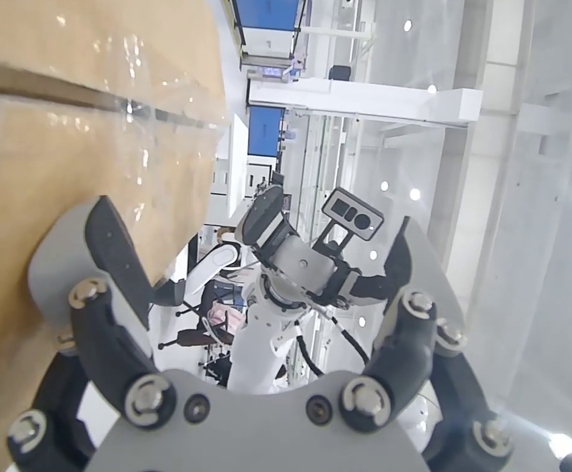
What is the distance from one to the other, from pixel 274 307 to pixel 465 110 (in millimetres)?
8358

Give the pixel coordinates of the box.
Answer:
(62, 67)

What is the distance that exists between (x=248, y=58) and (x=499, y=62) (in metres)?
5.672

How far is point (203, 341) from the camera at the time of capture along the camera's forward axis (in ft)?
9.764

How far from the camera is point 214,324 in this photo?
302.3 cm

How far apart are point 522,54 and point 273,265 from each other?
29.266ft

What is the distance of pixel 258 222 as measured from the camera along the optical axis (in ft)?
0.815

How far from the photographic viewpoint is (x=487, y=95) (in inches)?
261.81

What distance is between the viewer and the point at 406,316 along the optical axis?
0.082m

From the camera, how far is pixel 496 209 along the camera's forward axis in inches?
276.53

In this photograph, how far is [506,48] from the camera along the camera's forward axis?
20.300 feet

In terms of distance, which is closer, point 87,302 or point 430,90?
point 87,302

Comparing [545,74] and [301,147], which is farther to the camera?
[301,147]

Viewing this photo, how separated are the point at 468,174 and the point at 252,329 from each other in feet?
26.649

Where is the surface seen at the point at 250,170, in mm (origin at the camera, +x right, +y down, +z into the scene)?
(-372, -705, 3061)

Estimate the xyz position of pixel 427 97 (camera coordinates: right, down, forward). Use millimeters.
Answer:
(3584, -3500, 7270)

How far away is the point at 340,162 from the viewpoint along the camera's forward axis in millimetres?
8924

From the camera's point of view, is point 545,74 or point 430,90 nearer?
point 545,74
